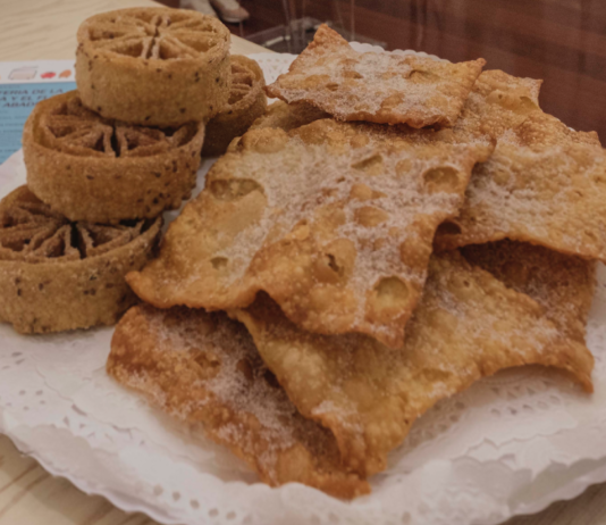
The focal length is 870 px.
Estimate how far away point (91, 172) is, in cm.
33.1
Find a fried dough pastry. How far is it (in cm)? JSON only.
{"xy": [316, 226], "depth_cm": 33.0}
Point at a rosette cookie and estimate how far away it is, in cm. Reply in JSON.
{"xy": [107, 161], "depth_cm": 33.1}
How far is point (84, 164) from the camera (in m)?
0.330
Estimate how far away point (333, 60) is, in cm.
42.2
